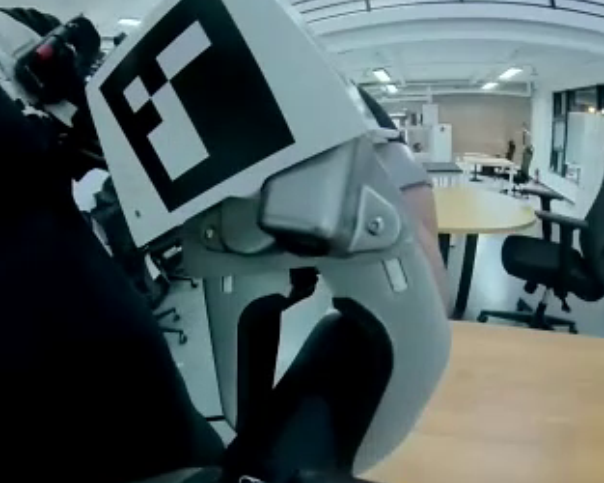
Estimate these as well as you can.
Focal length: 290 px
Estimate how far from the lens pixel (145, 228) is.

111mm.

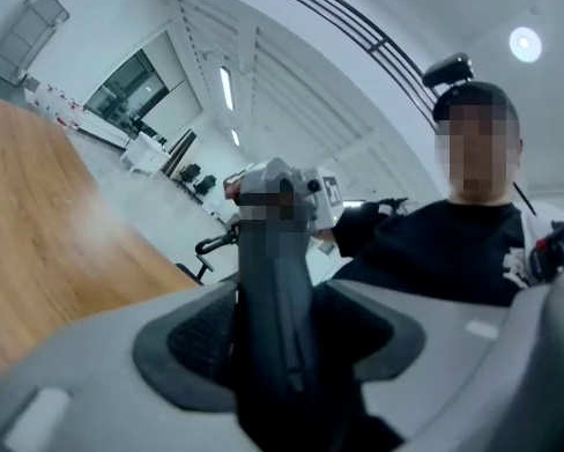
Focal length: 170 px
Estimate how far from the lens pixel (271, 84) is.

1946mm.

